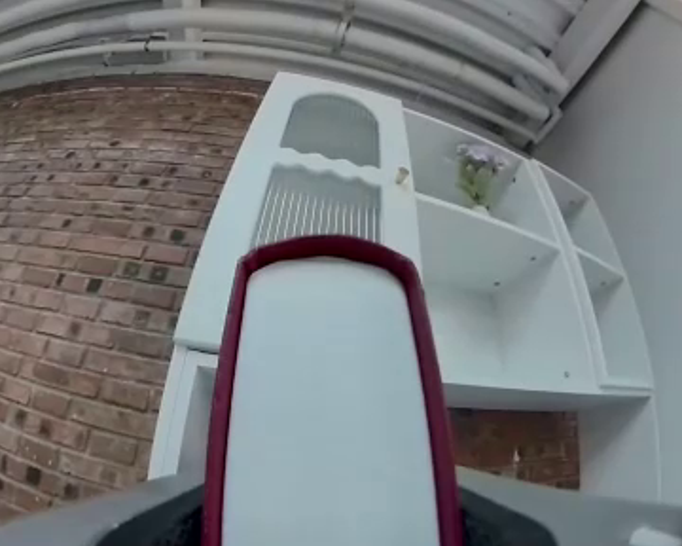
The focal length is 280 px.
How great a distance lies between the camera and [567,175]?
1.241 m

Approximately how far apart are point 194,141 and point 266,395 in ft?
3.543

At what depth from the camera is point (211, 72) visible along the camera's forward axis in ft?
3.854

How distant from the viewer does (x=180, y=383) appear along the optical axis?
0.874 feet

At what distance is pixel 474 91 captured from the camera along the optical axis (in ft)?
3.923

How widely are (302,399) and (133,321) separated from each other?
677 mm

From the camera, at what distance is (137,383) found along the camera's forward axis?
494mm

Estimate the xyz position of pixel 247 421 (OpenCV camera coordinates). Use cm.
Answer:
(-2.5, 4.0, 6.8)

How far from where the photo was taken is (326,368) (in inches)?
3.02

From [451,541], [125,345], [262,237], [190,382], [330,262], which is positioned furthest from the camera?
[125,345]

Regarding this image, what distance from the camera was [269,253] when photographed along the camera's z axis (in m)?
0.099

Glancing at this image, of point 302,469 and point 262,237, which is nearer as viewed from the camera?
point 302,469

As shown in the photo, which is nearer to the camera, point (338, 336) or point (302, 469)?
point (302, 469)

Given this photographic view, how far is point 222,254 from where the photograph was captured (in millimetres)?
343

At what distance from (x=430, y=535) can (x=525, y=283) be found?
0.753 m

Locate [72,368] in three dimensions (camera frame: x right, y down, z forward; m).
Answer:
(-0.603, 0.190, 0.467)

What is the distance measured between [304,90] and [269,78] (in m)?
0.845

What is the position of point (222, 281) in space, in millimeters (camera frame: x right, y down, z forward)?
(-141, 8, 326)

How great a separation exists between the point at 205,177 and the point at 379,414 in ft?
3.050

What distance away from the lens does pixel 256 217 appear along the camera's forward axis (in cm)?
38.8

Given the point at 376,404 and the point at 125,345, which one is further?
the point at 125,345

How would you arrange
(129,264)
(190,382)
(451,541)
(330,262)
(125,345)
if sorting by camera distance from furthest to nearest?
1. (129,264)
2. (125,345)
3. (190,382)
4. (330,262)
5. (451,541)

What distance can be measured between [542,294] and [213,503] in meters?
0.745
